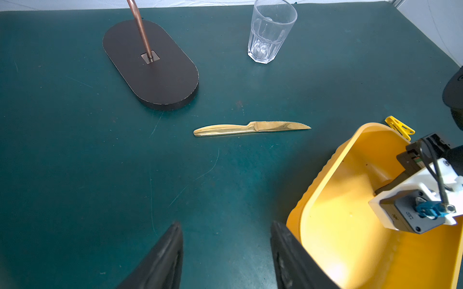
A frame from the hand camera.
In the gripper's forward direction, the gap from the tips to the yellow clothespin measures two hundred fifty-six millimetres.
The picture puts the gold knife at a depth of two hundred ninety-one millimetres.
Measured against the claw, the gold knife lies right.
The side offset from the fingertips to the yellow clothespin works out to three hundred thirty-nine millimetres to the right.
